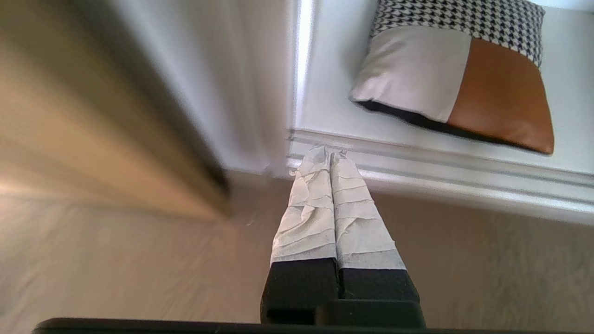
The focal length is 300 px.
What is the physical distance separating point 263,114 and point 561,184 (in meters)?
0.727

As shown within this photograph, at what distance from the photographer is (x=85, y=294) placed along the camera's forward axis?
2.142 ft

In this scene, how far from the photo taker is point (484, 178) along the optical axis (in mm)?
701

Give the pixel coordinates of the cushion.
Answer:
[455, 83]

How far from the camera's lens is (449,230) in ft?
2.399

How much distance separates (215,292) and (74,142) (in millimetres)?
462

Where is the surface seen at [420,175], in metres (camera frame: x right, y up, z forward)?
(0.283, -0.010, 0.697)

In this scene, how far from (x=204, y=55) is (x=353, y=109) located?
0.479 metres

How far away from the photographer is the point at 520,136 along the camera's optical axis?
23.74 inches

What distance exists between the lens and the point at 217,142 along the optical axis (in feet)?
1.799

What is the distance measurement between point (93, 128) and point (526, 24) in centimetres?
85.5

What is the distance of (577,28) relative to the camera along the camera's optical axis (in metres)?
0.817

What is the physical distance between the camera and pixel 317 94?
752 mm

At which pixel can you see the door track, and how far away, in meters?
(440, 167), 0.705 meters

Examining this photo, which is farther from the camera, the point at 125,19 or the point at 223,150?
the point at 223,150

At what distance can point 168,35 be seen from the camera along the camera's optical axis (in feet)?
0.977

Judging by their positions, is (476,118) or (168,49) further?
(476,118)

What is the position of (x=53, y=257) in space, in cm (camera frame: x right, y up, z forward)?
(-54.6, -19.5, 67.3)
